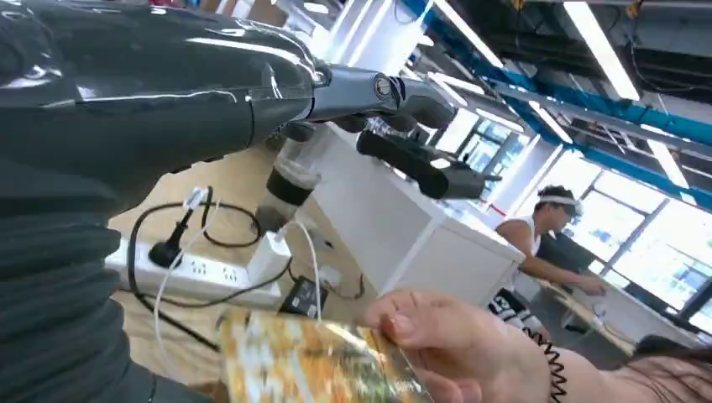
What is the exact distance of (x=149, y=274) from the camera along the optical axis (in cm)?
40.7

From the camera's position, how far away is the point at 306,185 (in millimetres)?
670

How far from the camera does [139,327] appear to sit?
36.3 cm

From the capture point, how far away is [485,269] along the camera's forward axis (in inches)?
20.76

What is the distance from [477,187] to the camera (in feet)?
1.831

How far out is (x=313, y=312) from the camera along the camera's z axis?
0.507 m

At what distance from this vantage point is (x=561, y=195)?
1.884 meters

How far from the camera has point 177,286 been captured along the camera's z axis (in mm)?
429

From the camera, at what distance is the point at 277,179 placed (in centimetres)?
66.0
